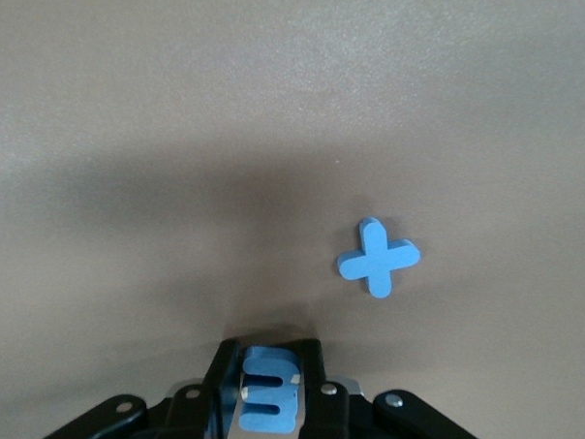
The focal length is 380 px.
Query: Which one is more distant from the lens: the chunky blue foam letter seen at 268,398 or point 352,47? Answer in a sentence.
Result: In terms of distance to the camera, between the chunky blue foam letter seen at 268,398 and point 352,47 the larger belongs to the chunky blue foam letter seen at 268,398.
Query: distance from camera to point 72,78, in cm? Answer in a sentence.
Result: As far as I can tell, point 72,78 is 12.9cm from the camera.
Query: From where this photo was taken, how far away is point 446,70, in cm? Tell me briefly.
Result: The depth of point 446,70 is 12.8cm.
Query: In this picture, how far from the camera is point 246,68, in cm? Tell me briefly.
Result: Point 246,68 has a depth from the camera of 12.8cm.
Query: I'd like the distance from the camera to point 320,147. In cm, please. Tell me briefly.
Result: Measured from the camera, point 320,147 is 13.4cm away.
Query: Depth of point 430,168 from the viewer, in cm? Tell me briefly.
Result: The camera is separated from point 430,168 by 13.6cm.
